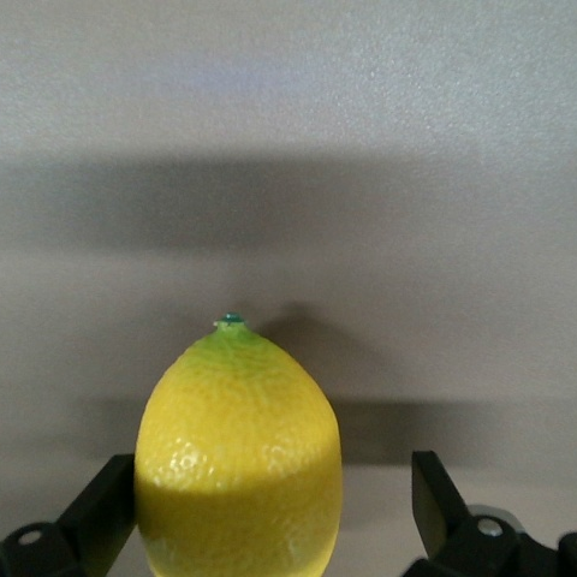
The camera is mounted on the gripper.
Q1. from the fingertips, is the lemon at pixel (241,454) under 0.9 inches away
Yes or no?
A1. No

